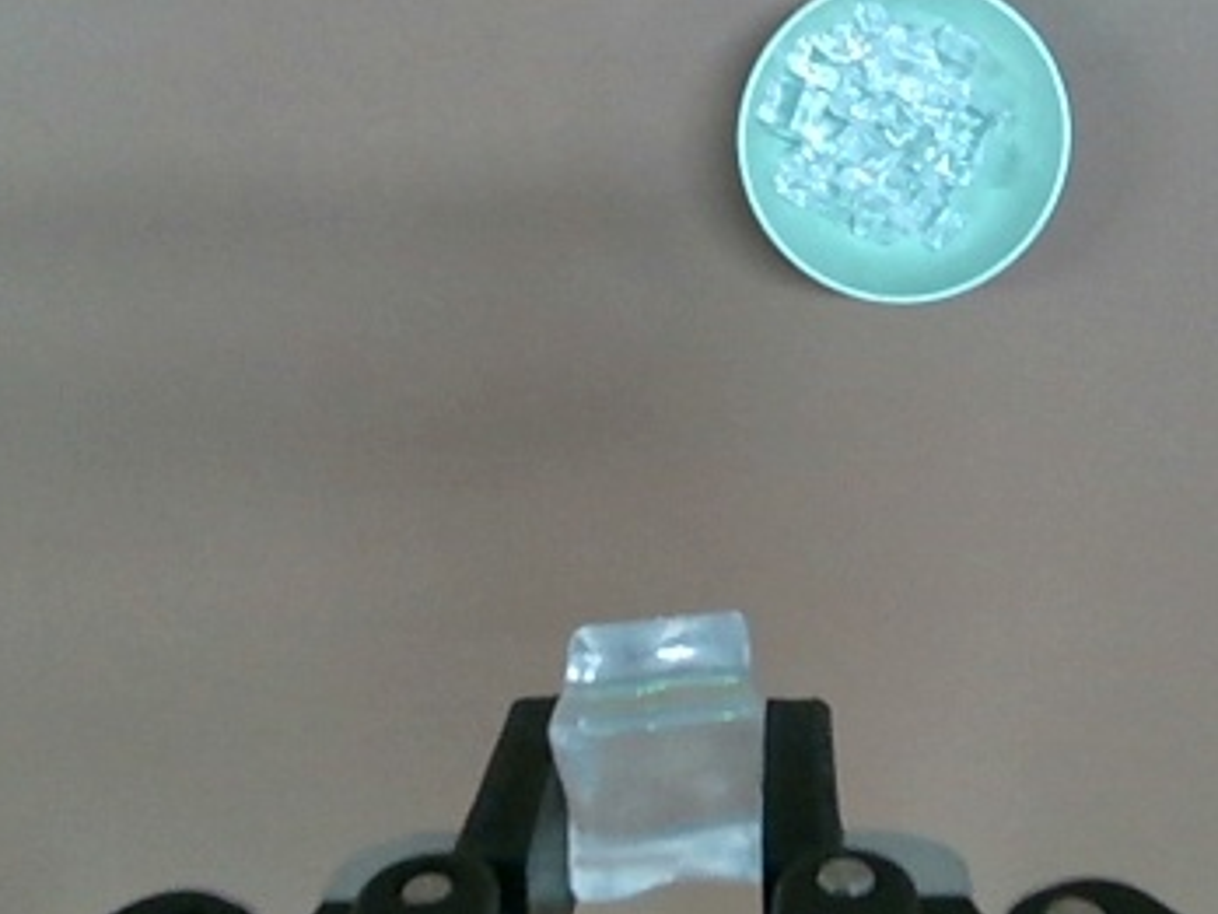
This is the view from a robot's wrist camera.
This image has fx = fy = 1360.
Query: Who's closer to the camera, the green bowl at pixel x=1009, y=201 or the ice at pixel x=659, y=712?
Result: the ice
